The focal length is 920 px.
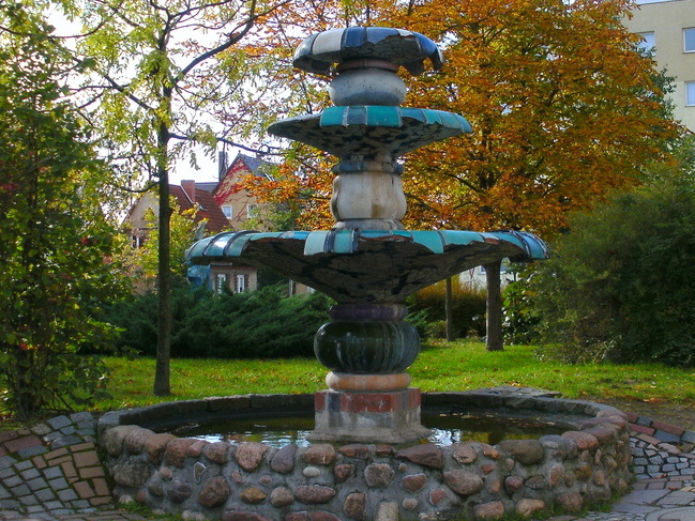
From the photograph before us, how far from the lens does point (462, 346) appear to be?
778 inches

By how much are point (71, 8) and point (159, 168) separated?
6.86 ft

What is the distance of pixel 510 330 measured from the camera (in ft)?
69.5

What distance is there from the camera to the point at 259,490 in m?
6.20

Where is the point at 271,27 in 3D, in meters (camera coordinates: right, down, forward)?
(-1.20, -3.71, 14.52)

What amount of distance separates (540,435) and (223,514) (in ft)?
10.4

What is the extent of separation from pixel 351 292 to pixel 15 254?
10.1 ft

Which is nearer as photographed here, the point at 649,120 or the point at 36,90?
the point at 36,90

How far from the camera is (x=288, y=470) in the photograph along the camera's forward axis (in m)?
6.16

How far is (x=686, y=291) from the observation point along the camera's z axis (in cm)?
1391

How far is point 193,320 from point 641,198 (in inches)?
326

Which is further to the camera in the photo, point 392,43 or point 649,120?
point 649,120

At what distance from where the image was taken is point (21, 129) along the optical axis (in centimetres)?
805

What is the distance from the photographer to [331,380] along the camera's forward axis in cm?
722

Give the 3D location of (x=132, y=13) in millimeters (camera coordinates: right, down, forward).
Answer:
(-2622, -3022, 11242)

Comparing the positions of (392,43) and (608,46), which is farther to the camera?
(608,46)

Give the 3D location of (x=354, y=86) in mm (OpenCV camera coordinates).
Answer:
(61, -1392, 7267)

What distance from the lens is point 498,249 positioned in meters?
6.65

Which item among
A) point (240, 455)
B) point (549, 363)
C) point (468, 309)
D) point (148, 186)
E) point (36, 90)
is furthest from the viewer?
point (468, 309)

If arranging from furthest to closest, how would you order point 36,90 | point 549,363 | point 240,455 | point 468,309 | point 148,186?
point 468,309, point 549,363, point 148,186, point 36,90, point 240,455

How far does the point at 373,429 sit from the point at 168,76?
5.51 metres

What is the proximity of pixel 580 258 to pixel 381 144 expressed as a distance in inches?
330

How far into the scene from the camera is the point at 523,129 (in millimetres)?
14876
